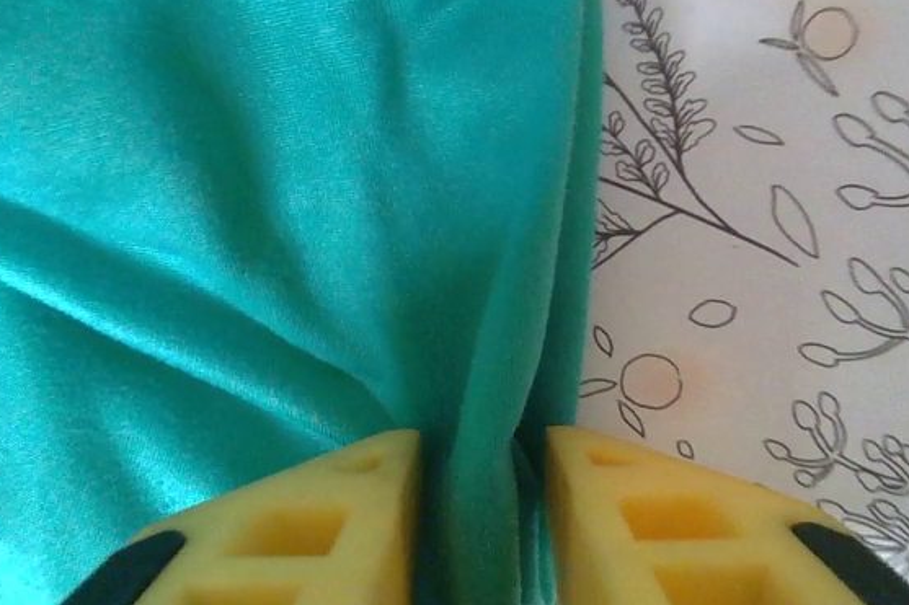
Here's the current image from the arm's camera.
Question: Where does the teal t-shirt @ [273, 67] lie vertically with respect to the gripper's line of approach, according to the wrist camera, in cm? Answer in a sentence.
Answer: Looking through the wrist camera, the vertical separation between the gripper's forward line and the teal t-shirt is 5.2 centimetres up.

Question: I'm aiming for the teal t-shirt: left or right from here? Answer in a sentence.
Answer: Horizontally, the teal t-shirt is offset from the gripper to the left.

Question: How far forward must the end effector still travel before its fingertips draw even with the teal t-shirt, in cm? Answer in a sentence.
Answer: Projected onto the approach axis, the distance from the fingertips to the teal t-shirt comes to 2.5 centimetres.

